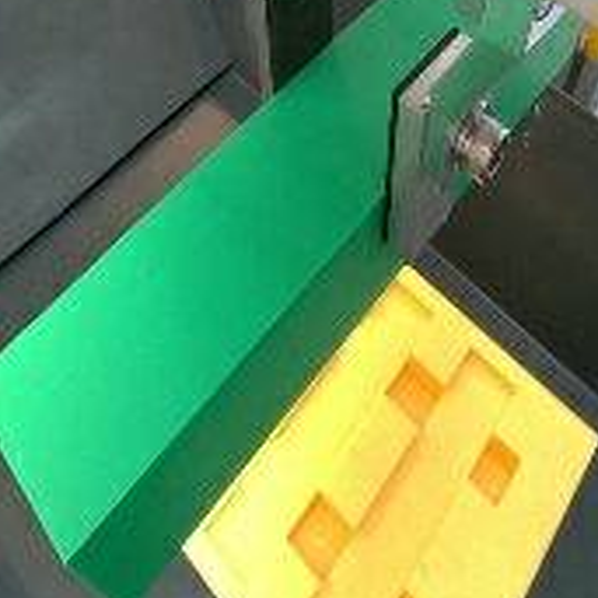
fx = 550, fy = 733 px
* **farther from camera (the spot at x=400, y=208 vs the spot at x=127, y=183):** The spot at x=127, y=183
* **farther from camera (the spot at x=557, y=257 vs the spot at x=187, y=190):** The spot at x=557, y=257
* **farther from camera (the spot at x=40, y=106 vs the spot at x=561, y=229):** The spot at x=40, y=106
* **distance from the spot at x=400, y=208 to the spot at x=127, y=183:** 47 centimeters
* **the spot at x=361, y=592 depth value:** 35 centimeters
